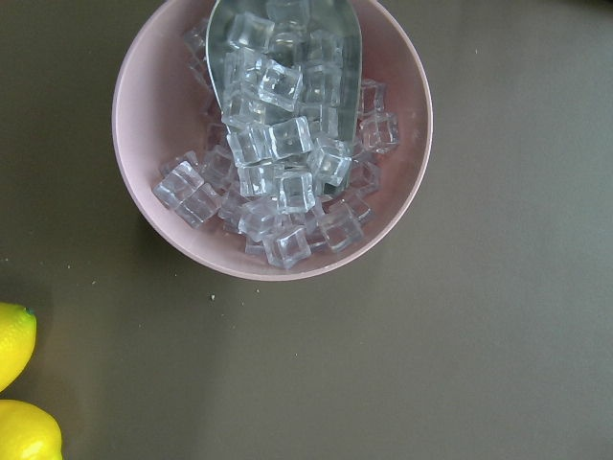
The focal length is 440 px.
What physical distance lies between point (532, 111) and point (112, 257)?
0.37 metres

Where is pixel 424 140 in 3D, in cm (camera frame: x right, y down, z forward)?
(7.4, -5.6, 28.0)

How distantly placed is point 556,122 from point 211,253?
309 millimetres

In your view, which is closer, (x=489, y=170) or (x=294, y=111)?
(x=294, y=111)

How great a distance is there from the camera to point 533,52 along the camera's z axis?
0.38 metres

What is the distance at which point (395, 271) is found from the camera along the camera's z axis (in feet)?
1.22

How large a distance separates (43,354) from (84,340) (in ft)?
0.11

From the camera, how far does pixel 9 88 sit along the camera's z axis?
36.7 centimetres

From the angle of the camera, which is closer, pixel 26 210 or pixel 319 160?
pixel 319 160

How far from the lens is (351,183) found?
32.3 centimetres

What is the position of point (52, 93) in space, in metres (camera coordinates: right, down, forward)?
(-0.213, -0.112, 0.368)

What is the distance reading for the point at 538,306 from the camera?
1.225ft

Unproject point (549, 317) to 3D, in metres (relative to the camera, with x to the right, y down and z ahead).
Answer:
(0.204, 0.075, 0.373)

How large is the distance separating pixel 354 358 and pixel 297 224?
0.14 m

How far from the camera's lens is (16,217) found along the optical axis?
14.31 inches

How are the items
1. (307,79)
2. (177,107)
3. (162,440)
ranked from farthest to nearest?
(162,440) > (177,107) > (307,79)

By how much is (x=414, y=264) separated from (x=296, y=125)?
16.3 centimetres

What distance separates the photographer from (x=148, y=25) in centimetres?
27.2

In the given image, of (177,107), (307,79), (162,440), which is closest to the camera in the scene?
(307,79)

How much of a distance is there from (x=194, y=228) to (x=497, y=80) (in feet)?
0.92

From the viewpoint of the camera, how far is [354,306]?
14.52 inches

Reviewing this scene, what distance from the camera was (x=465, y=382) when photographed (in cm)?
37.0
